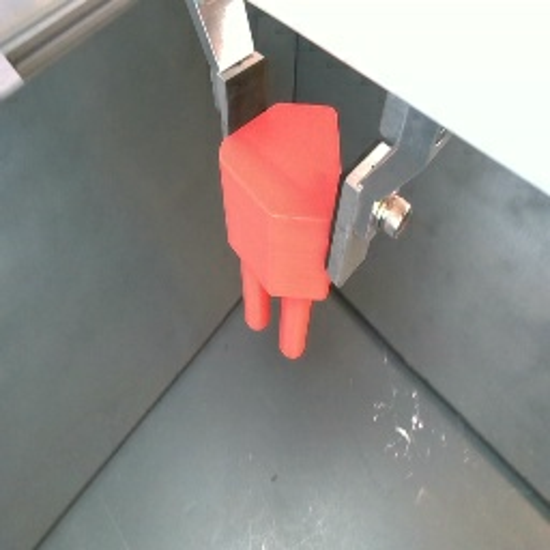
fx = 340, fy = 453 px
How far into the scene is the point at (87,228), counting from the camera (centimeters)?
Approximately 25.9cm.

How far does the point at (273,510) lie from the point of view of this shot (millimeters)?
The camera is 277mm from the point at (273,510).

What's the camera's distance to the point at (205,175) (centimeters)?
That's 30.5cm.

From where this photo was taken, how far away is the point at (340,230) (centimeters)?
The point at (340,230) sits about 11.6cm away.

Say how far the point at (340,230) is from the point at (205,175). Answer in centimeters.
Around 21.4cm, point to point.

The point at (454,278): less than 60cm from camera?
Yes.

